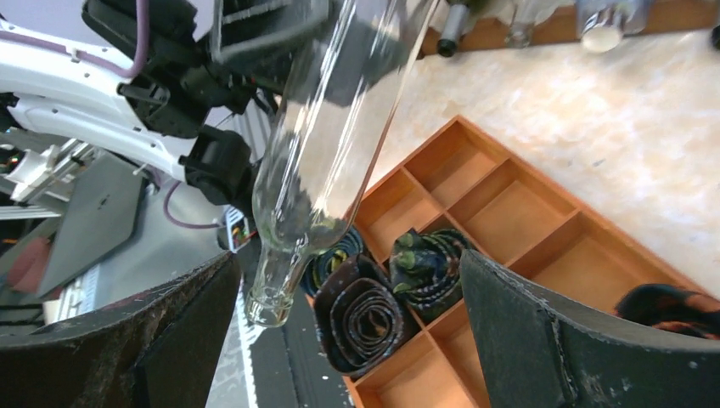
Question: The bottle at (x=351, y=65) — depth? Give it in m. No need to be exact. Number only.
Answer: 0.19

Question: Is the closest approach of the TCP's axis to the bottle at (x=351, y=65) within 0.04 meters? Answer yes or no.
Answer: yes

